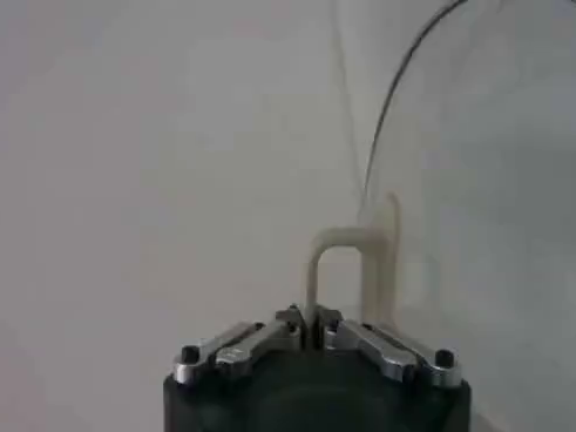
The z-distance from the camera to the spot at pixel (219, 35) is 534 mm.
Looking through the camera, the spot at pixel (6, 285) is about 546 mm away.
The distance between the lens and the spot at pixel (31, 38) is 519 mm.
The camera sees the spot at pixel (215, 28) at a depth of 534 mm.
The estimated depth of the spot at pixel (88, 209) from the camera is 543 mm.
